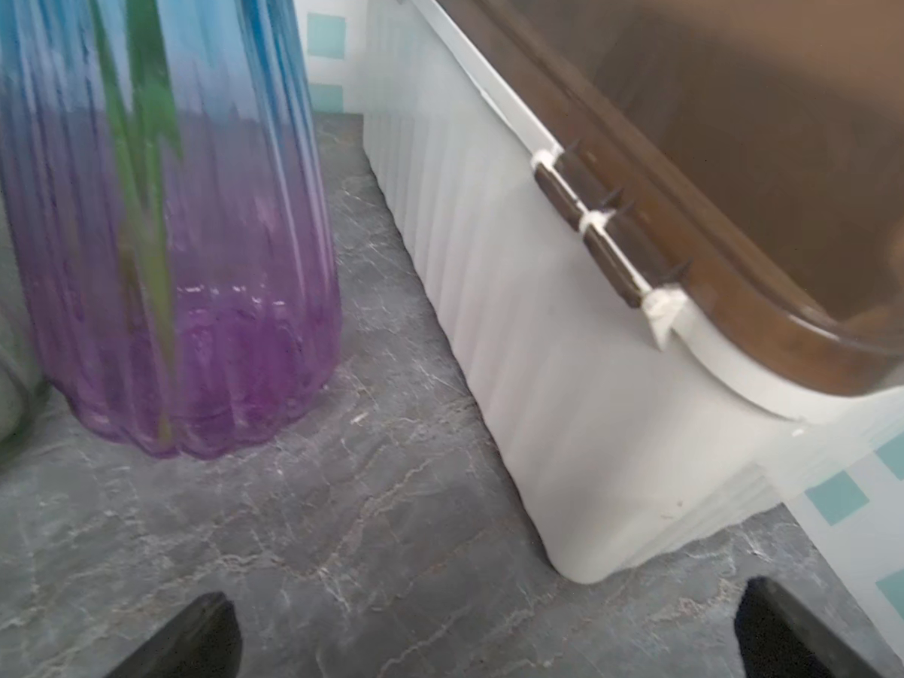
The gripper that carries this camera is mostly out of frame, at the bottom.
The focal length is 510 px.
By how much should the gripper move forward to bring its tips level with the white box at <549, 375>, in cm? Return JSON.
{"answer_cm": 9.0}
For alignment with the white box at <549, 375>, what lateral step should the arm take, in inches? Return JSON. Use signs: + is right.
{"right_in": 0.9}
